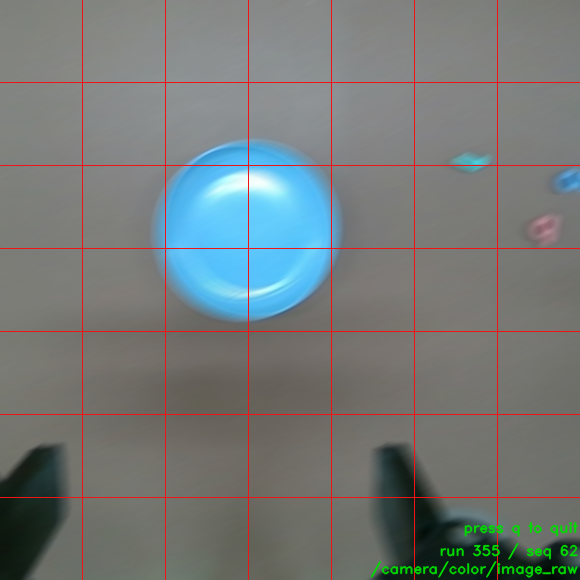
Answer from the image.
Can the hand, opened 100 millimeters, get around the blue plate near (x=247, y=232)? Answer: No
